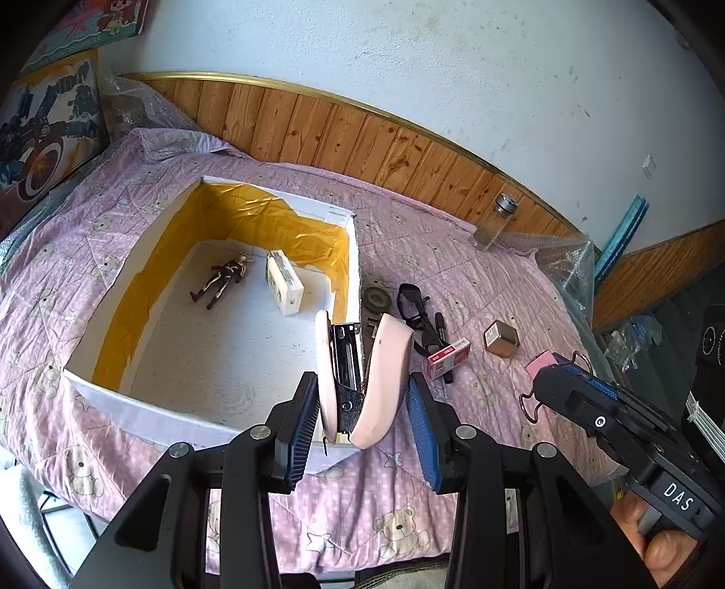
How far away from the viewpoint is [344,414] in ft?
0.351

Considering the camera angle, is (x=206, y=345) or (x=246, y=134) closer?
(x=206, y=345)

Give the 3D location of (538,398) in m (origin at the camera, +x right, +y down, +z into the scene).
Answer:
(0.082, 0.042, 0.106)

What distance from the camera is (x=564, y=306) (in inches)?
30.54

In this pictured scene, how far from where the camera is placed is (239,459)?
64mm

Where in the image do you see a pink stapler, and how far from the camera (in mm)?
(361, 381), 112 mm

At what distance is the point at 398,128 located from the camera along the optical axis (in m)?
0.619

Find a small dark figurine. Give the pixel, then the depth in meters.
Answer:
[222, 278], 0.352 meters

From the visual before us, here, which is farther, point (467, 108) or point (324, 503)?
point (467, 108)

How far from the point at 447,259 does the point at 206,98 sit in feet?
2.536

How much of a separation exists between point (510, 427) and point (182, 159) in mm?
885

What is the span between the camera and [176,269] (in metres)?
0.315

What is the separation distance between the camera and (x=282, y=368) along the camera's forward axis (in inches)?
12.34

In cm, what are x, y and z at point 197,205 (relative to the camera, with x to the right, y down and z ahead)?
(-23.0, -14.3, 32.2)

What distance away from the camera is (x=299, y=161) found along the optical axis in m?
0.677

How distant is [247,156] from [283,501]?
0.769m

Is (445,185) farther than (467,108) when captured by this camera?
Yes

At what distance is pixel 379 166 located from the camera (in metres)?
0.701

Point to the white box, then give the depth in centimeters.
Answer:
(136, 412), 13.0 centimeters

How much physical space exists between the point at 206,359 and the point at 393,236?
0.474 meters
